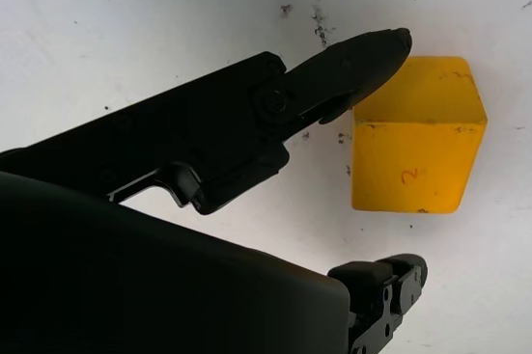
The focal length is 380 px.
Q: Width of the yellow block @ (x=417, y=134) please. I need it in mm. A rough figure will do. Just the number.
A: 47
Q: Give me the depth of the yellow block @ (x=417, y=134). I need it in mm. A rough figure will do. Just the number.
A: 136
